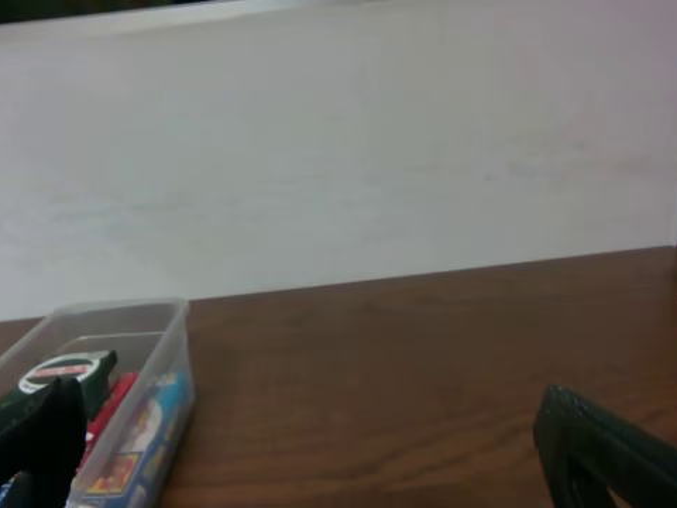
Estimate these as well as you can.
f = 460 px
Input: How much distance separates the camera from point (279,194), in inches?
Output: About 23.1 in from the camera.
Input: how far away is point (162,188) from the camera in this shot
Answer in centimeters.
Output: I'd estimate 56.9 cm.
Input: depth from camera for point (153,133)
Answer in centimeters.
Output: It's about 54.5 cm away.
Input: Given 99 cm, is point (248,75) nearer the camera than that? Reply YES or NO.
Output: YES
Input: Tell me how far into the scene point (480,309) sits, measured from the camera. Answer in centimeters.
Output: It's roughly 55.5 cm from the lens.
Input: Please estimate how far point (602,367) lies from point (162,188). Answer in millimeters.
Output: 522 mm or so.
